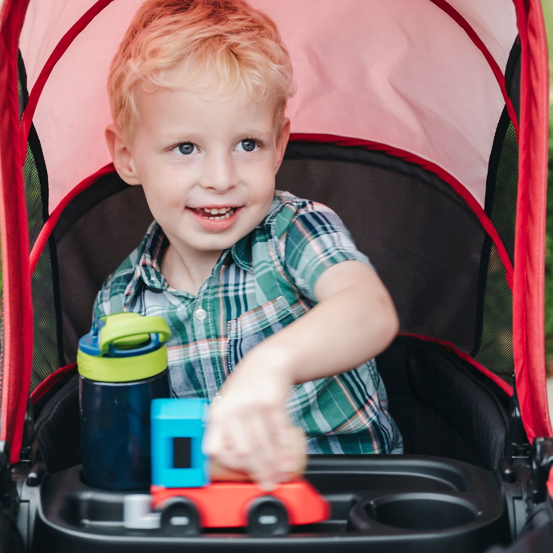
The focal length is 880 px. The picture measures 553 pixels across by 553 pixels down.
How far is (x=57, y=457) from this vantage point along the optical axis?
1761 mm

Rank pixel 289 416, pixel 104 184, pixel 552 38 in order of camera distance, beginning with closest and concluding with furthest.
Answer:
pixel 289 416, pixel 104 184, pixel 552 38

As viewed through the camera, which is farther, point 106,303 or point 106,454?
point 106,303

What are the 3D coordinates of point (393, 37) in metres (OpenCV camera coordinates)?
(0.28, -0.58, 2.11)

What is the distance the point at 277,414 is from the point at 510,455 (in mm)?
642

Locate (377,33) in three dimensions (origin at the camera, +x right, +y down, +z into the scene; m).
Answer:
(0.25, -0.59, 2.13)

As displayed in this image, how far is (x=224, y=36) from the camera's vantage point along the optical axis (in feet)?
5.56

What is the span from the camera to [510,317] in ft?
6.57

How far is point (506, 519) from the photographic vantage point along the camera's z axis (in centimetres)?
144

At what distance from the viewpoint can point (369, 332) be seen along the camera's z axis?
1.42 metres

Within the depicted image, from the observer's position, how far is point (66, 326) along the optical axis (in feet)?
7.06

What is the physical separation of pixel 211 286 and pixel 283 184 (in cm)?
61

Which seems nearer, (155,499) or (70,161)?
(155,499)

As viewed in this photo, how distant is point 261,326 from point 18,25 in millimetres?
752

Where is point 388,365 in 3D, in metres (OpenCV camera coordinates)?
(0.29, 0.23, 2.31)

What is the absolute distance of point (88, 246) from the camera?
221 cm

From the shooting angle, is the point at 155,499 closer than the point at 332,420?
Yes

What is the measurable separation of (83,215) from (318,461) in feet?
3.24

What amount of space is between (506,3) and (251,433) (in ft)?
3.59

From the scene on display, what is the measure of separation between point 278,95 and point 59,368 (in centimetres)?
81

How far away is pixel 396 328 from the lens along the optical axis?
1.48 meters

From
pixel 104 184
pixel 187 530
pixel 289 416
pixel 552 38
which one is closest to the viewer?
pixel 187 530

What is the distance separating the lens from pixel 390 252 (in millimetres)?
2387
